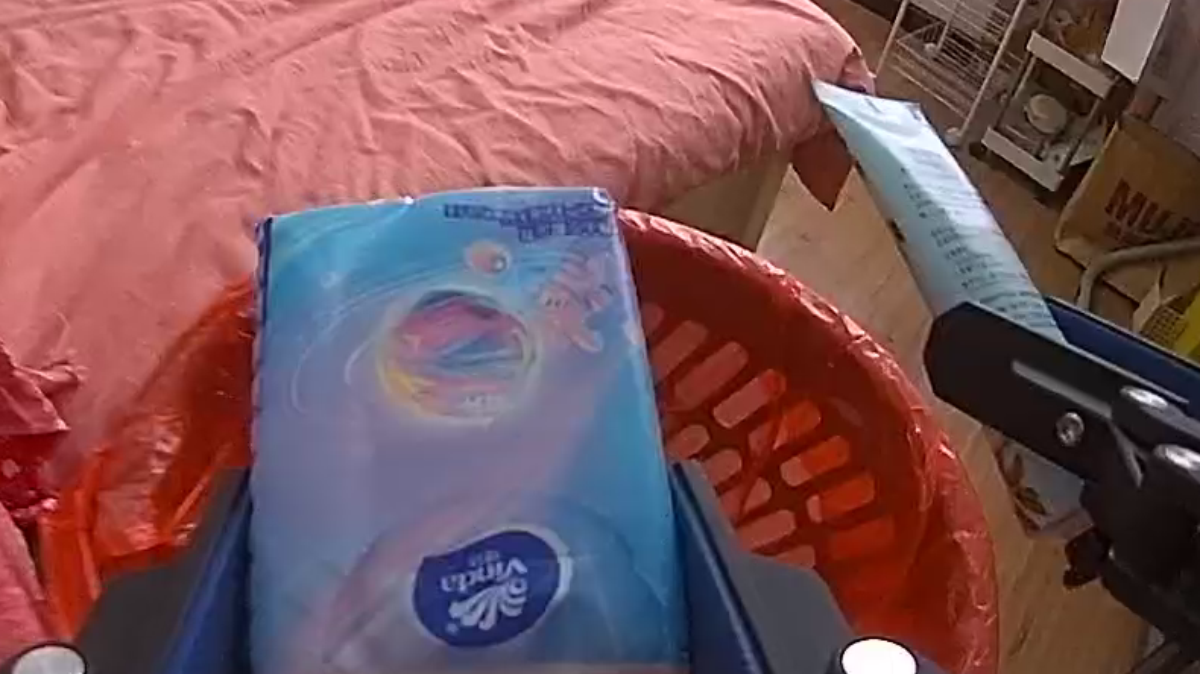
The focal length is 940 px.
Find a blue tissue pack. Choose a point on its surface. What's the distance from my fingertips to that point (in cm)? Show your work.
Where the fingertips would meet: at (462, 512), depth ≈ 13.1 cm
Blue tissue pack: at (459, 471), depth ≈ 10.9 cm
Forward = object depth - fingertip depth = 10.9 - 13.1 = -2.2 cm
Right of the fingertips ≈ 0.0 cm
Down from the fingertips ≈ -1.1 cm
Total distance = √(forward² + right² + down²) = √((-2.2)² + 0.0² + (-1.1)²) = 2.5 cm
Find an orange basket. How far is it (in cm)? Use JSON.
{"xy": [831, 465], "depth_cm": 33.0}
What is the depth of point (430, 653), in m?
0.097
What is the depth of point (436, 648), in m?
0.097
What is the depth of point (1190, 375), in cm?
13.5
